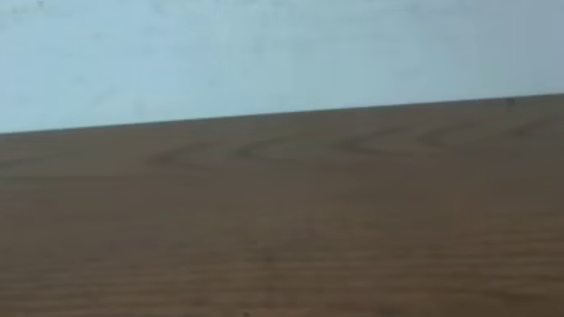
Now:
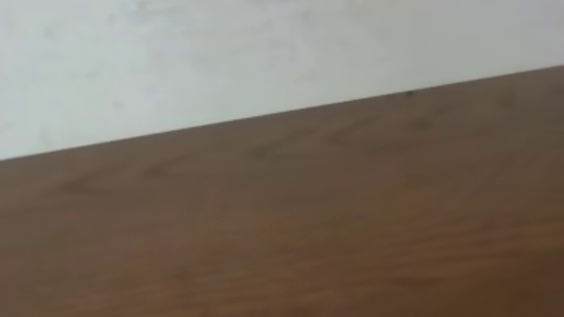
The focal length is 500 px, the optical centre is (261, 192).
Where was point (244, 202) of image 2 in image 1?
[332, 193]
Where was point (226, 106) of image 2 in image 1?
[318, 94]
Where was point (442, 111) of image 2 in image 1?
[546, 121]
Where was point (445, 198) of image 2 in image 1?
[546, 213]
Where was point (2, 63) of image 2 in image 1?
[110, 33]
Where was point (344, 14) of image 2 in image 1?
[452, 10]
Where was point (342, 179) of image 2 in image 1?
[435, 181]
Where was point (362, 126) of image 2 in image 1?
[458, 128]
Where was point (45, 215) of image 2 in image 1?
[137, 183]
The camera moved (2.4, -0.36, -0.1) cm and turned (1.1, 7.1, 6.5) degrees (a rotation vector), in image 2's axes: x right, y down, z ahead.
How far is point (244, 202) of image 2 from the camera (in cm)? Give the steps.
Same point in image 1: (332, 193)
Lens distortion: small
With the camera's turn undone = (332, 193) rotated by (-1.1, -7.1, -6.5) degrees = (270, 198)
Disparity in x = 270 - 244 = 26 px
Pixels from centre = 270 - 261 = 9 px
Depth = (focal length · move right - pixels from centre · move ahead) / disparity = (500 · 2.4 - 9 · (-0.1)) / 26 = (1200 - (-0.9)) / 26 = 1200.9 / 26 = 46.2 cm
